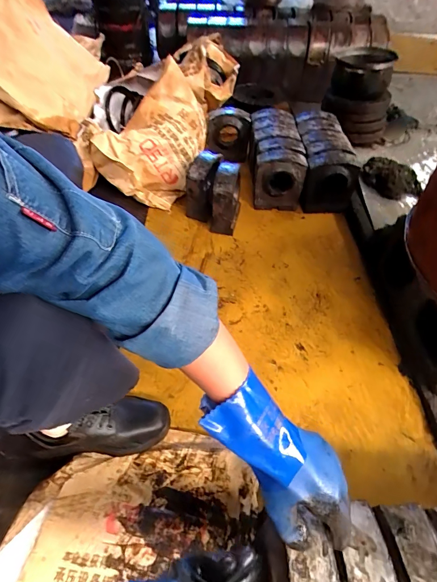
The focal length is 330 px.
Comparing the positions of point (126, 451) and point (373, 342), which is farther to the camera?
point (373, 342)

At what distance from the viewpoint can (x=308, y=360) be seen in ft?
2.468

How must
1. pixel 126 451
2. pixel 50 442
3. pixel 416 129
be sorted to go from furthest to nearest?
pixel 416 129 > pixel 126 451 > pixel 50 442

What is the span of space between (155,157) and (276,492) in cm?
98.5

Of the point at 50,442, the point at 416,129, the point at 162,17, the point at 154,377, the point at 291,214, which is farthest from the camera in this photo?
the point at 162,17

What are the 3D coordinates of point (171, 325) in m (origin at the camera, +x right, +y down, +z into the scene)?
(-0.042, 0.031, 0.295)

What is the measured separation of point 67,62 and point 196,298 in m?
1.174

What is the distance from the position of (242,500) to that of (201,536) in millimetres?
88

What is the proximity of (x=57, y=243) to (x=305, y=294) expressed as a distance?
28.07 inches

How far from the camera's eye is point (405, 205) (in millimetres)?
1069

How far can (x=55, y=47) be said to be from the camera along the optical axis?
1046mm

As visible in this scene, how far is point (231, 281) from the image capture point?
908mm

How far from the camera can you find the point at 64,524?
1.674 ft

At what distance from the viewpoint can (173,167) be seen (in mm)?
1080

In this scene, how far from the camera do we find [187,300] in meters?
0.303

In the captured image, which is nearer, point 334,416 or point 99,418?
point 99,418

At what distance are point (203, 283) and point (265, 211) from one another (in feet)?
2.739

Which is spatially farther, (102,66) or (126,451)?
(102,66)

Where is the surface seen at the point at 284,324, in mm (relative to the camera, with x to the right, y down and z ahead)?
(161, 82, 812)

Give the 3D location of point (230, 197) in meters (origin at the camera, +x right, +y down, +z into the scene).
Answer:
(0.033, -0.266, 0.943)

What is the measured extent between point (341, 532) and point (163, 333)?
0.970 ft

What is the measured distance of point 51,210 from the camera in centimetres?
23.8

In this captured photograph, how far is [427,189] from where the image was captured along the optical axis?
67.5 cm
